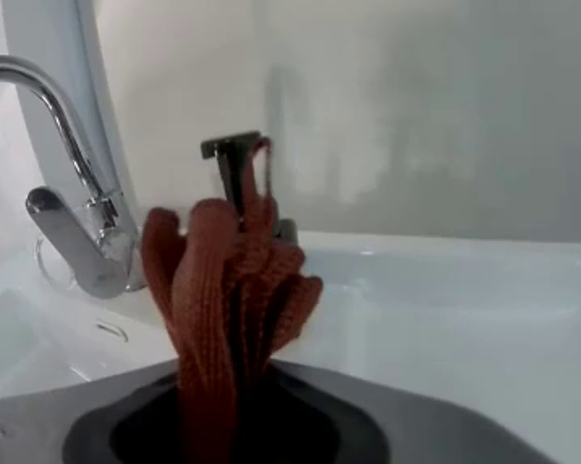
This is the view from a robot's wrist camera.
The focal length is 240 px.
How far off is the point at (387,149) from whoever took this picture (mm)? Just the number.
327
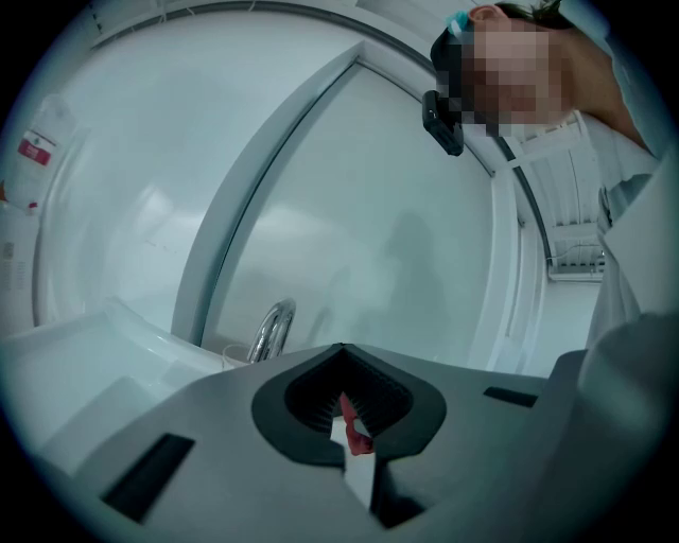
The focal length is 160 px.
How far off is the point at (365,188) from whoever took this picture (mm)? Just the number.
621
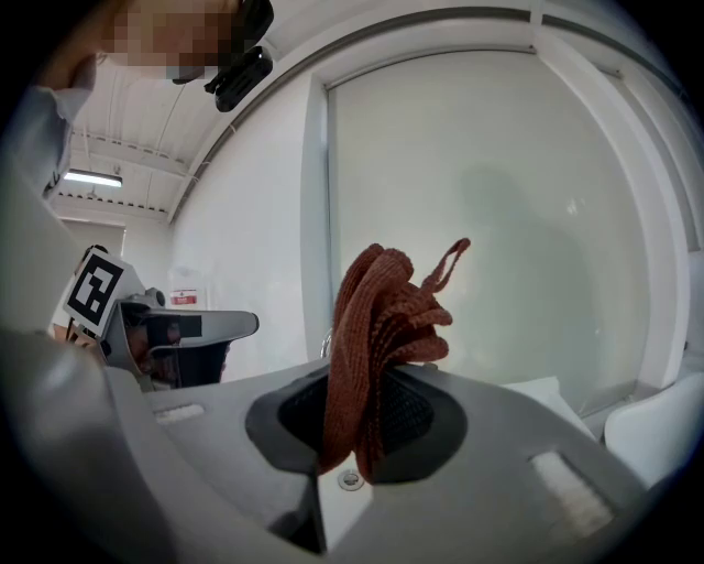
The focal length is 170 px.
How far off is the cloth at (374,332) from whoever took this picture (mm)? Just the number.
91
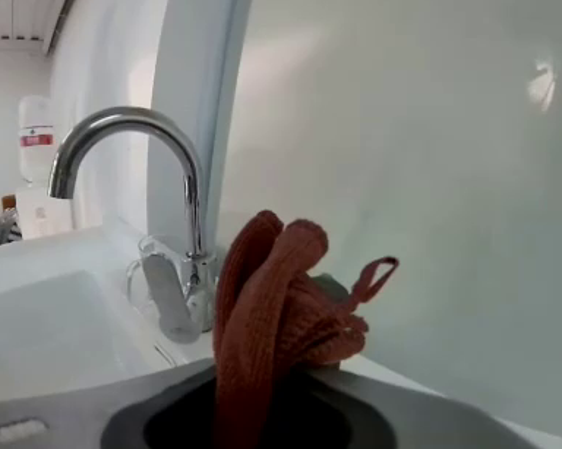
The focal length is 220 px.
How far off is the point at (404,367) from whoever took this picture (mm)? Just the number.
330
